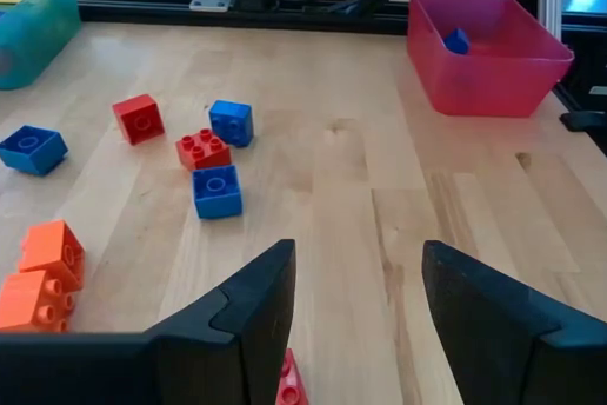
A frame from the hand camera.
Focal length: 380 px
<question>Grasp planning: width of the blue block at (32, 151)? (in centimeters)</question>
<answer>4.1 cm</answer>
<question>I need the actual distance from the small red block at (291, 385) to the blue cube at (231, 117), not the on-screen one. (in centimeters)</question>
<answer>21.6 cm</answer>
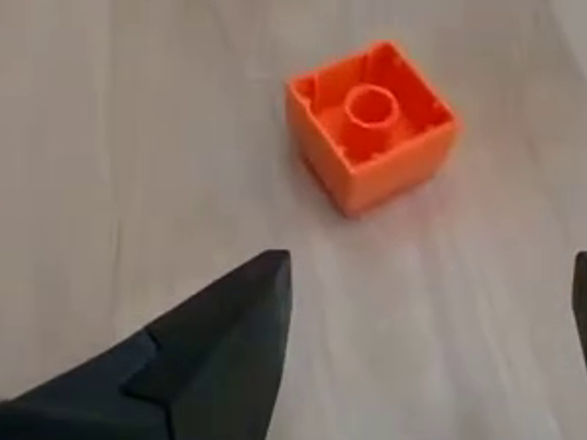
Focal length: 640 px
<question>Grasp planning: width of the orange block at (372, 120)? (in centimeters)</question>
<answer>3.6 cm</answer>
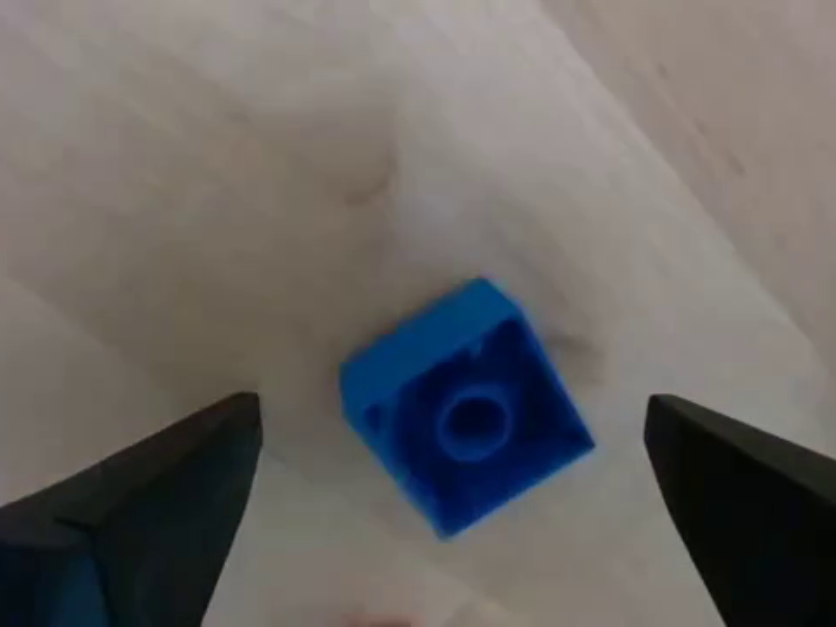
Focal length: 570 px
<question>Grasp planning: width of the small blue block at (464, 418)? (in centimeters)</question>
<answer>3.1 cm</answer>
